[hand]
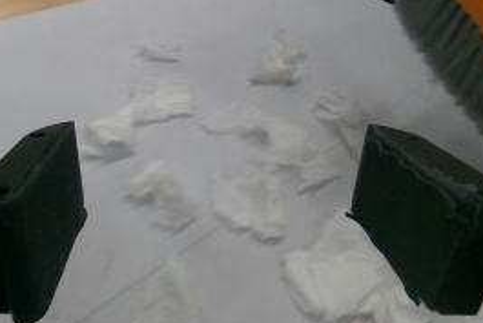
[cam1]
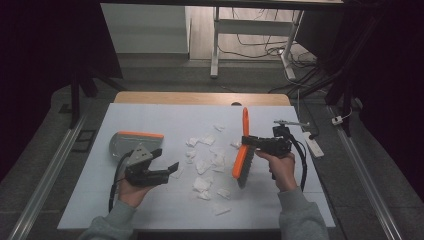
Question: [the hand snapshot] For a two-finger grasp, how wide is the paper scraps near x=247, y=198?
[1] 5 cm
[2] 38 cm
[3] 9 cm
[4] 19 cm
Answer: 1

